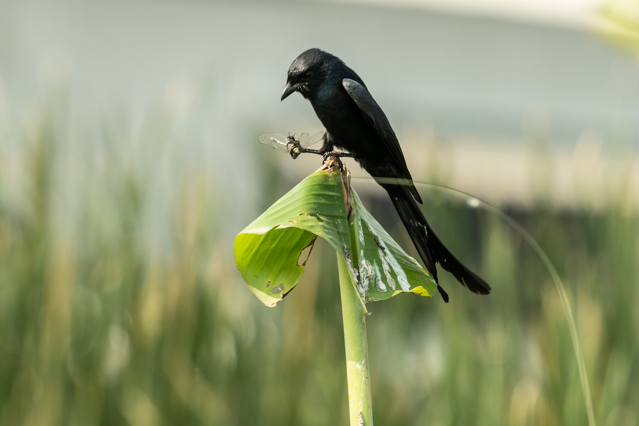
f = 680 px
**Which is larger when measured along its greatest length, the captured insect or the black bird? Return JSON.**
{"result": "black bird"}

